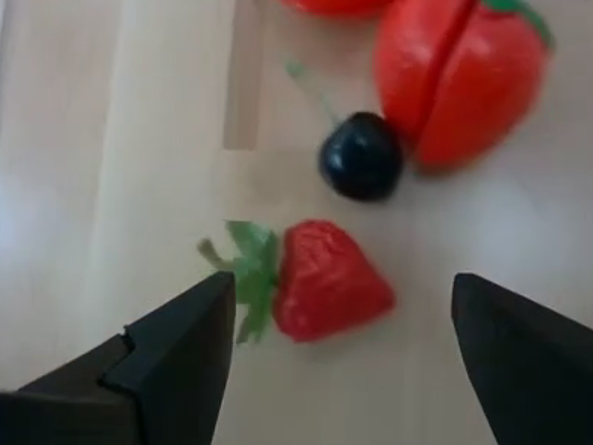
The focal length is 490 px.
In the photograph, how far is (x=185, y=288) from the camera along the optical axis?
0.515 feet

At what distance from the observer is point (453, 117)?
0.115 m

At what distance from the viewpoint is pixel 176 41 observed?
0.168m

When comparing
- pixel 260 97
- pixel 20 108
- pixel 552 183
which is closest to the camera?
pixel 552 183

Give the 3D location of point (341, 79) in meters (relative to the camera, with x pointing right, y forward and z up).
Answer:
(0.014, 0.153, 0.045)

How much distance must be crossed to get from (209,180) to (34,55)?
0.088 meters

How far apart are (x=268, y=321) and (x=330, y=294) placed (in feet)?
0.085

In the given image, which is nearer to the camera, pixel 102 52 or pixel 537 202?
pixel 537 202

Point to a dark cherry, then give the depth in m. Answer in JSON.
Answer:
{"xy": [360, 158], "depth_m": 0.129}

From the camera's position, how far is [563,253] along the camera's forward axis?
0.134m

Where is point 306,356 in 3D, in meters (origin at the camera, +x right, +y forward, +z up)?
(0.003, 0.146, -0.039)

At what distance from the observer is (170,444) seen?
0.227 ft

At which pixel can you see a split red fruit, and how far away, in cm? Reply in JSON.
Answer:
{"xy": [460, 65], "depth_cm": 10.8}

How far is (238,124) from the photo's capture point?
0.159m

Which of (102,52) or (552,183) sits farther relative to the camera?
(102,52)

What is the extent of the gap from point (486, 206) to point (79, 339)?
13.5 centimetres

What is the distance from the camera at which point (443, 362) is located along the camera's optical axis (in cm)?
13.7

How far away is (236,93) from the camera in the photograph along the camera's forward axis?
16.1cm

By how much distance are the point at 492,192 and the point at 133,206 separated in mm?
113

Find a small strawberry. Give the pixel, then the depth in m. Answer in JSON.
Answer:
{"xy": [319, 282], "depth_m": 0.123}
